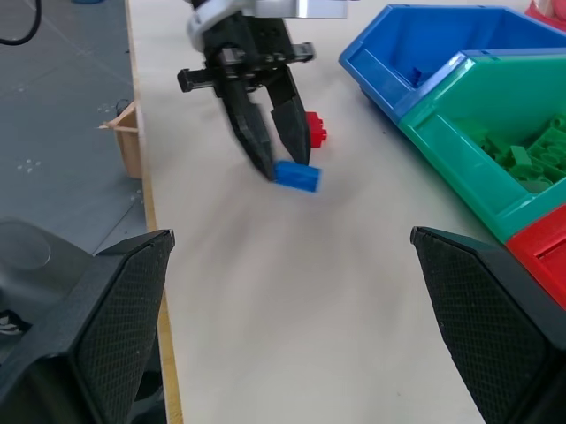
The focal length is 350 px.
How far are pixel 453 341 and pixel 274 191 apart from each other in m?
0.182

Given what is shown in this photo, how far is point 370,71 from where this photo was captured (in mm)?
307

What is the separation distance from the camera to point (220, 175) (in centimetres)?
26.0

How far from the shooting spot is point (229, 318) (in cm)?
18.4

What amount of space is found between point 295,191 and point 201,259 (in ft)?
0.281

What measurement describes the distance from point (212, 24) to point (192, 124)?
10.2 centimetres

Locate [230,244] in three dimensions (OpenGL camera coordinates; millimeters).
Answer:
(-30, -21, -218)

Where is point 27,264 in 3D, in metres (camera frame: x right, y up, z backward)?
(-0.231, -0.050, -0.320)

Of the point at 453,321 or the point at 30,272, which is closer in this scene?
the point at 453,321

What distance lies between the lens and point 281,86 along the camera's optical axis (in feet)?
0.853

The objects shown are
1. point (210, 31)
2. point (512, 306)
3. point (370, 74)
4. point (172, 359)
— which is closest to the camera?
point (512, 306)

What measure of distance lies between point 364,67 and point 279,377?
26.5 cm

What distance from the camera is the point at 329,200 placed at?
0.822 ft

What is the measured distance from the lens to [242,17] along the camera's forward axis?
215 millimetres

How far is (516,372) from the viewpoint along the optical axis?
62 millimetres

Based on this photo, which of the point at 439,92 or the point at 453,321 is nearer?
the point at 453,321

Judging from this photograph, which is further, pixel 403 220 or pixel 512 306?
pixel 403 220

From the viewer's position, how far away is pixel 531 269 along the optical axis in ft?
0.608

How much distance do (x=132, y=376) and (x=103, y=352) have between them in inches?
0.55

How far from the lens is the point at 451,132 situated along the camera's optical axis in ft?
0.789

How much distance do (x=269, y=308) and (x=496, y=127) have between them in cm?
24.4

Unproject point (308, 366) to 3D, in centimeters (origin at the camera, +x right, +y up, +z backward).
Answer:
(1.4, -7.6, -16.9)

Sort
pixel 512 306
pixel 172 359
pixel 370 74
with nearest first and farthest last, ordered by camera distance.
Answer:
pixel 512 306, pixel 172 359, pixel 370 74
